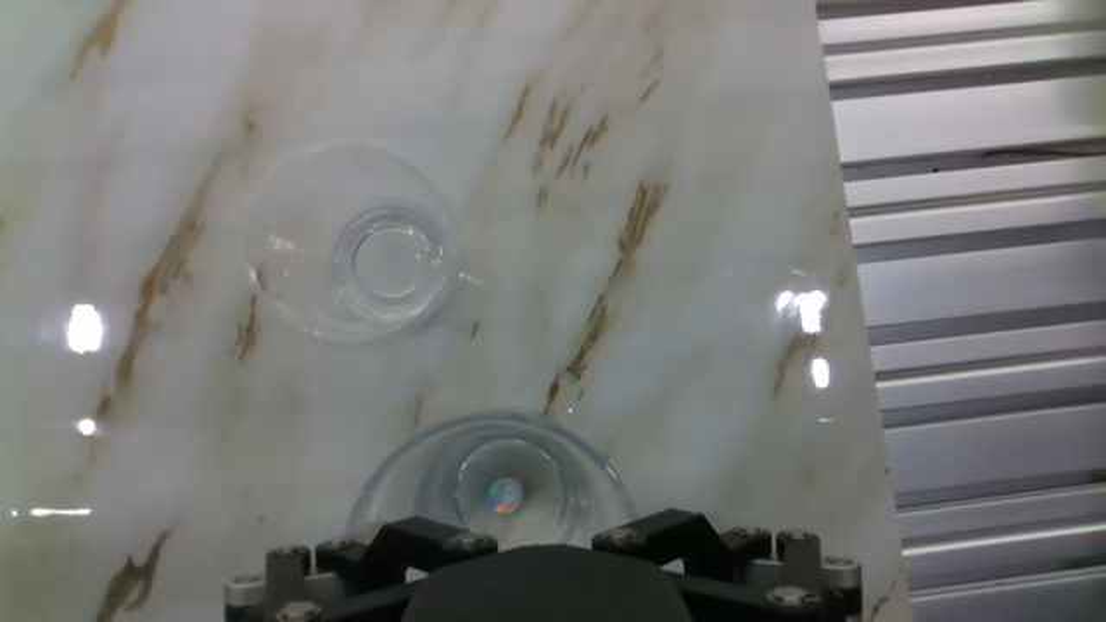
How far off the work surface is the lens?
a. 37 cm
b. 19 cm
a
